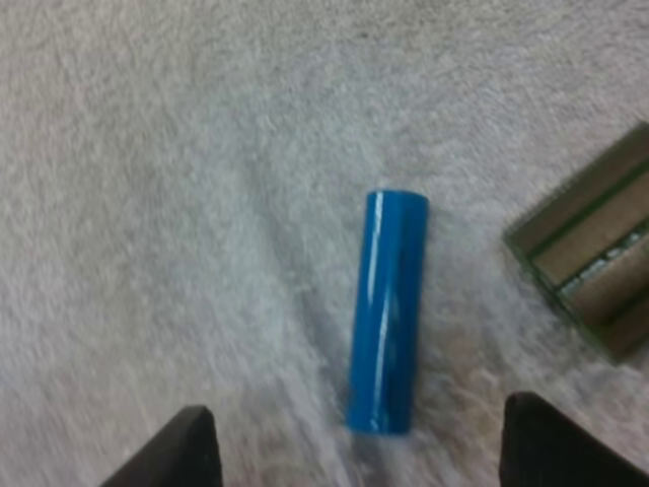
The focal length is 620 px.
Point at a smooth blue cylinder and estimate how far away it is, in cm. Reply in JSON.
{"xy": [383, 352], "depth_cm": 16.4}
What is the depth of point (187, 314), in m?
0.204
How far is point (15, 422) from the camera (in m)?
0.221
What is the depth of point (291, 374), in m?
0.187
